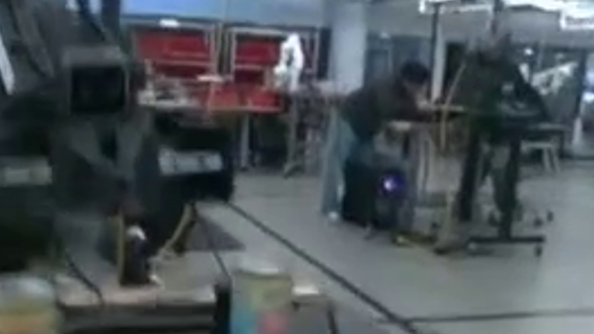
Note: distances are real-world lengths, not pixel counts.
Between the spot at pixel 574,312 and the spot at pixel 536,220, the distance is 1.83 m.
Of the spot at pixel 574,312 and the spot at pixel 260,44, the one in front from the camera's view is the spot at pixel 574,312.
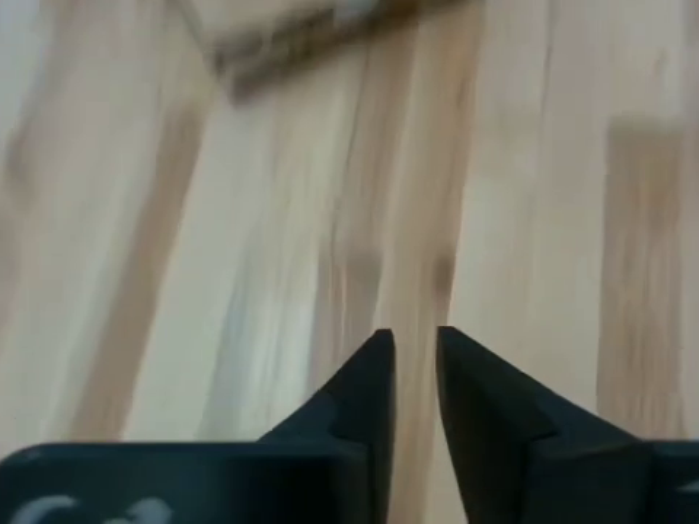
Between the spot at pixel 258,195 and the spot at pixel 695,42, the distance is 0.32 m.
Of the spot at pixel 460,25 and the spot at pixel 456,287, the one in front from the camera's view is the spot at pixel 456,287.
